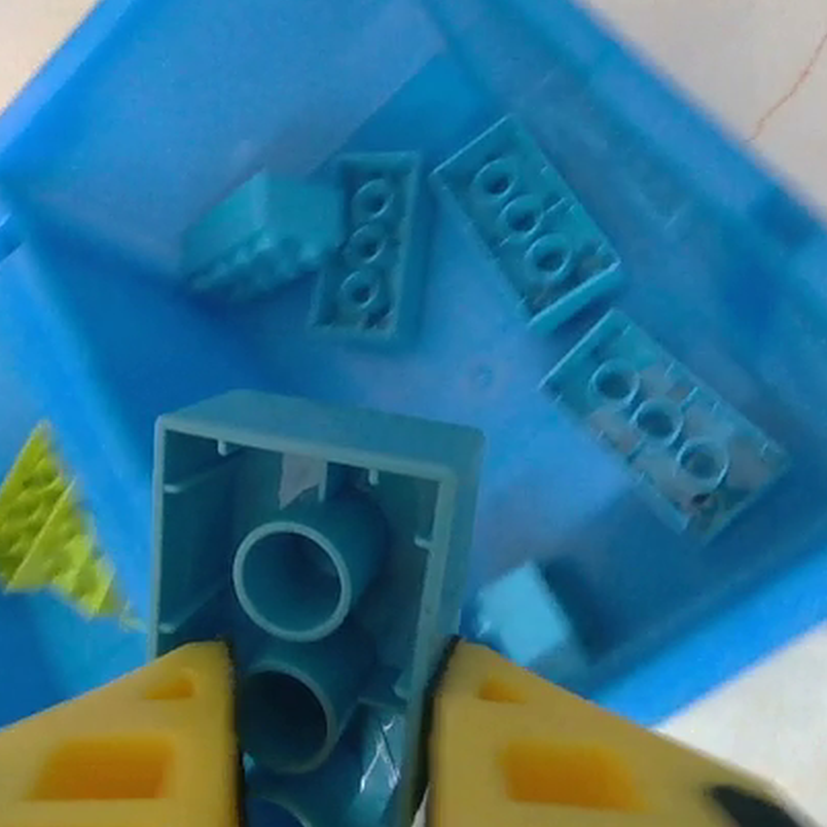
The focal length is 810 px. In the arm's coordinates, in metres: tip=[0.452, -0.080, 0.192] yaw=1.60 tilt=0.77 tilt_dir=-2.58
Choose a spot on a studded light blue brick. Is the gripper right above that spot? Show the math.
Studded light blue brick: at (529, 223)
Where the gripper would land: (334, 692)
Error right in the image: about -0.009 m (measured in the arm's xy plane; from this camera angle, the point appears right of the landing spot)
Error up in the image: about 0.118 m
Image right, in the arm's axes = (cos(yaw), sin(yaw)) = (cos(1.60), sin(1.60)) = (-0.029, 1.000)
Image up, in the arm's axes = (-sin(yaw), cos(yaw)) = (-1.000, -0.029)
Move = error right * image right + error up * image up = -0.009 * (-0.029, 1.000) + 0.118 * (-1.000, -0.029) = (-0.118, -0.012) m
New position = tip + move = (0.452, -0.080) + (-0.118, -0.012) = (0.334, -0.092) m
Distance to move = sqrt((-0.118)^2 + (-0.012)^2) = 0.119 m
Lined up (within 0.02 m)? 0.119 >= 0.02, so no
